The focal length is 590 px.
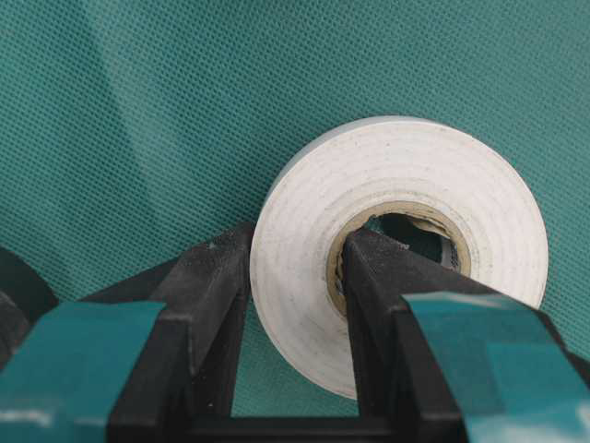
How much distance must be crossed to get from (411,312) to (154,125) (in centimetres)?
9.5

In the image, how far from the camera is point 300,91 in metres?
0.161

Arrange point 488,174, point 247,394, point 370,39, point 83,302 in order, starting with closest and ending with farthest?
point 83,302 → point 488,174 → point 370,39 → point 247,394

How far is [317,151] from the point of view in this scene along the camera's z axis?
137 mm

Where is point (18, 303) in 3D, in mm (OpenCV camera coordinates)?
(-72, 23, 157)

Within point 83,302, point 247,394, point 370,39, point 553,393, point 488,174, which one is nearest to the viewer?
point 553,393

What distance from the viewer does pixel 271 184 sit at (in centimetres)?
16.7

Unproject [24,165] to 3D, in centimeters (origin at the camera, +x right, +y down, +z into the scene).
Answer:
(-7.4, -1.4, 16.5)

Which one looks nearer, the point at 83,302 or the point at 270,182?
the point at 83,302

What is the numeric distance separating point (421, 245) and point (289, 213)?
4.5cm

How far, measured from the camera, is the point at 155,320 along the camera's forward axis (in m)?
0.098

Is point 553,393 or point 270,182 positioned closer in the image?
point 553,393

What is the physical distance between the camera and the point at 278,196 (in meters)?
0.140

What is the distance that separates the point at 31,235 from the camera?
0.170 metres

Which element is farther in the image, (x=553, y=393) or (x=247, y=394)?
(x=247, y=394)

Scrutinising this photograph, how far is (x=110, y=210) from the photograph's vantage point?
168mm

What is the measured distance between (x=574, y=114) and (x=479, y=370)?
4.24 inches

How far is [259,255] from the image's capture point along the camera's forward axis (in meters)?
0.144

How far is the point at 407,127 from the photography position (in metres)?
0.135

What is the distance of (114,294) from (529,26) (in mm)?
127

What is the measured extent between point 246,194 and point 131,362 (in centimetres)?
8.4

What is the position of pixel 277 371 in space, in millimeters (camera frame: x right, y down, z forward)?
(-2, 47, 179)

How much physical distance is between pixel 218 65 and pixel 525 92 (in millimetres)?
85
